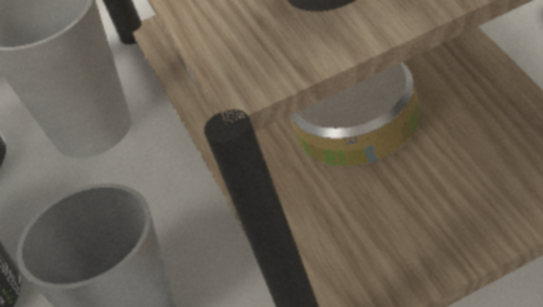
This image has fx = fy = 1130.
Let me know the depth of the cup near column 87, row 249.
69.8 cm.
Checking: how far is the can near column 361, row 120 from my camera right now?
71.6 cm.
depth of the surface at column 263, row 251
55.5 cm.
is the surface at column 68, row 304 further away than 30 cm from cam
Yes.
